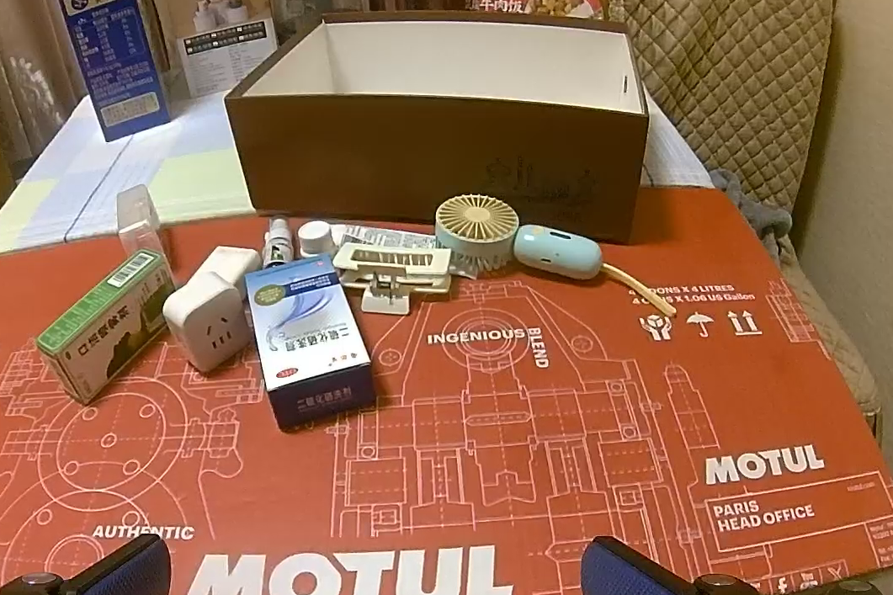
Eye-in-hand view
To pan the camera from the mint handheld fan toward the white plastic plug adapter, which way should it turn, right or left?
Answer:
Left
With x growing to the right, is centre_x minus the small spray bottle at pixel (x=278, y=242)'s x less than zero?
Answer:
No
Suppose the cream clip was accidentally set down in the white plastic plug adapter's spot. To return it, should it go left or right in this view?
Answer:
Right
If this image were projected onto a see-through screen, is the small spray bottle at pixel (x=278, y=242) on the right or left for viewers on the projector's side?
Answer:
Left
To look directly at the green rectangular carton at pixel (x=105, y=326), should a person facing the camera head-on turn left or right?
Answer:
Right
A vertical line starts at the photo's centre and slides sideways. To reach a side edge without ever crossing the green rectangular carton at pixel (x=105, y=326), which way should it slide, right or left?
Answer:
Right
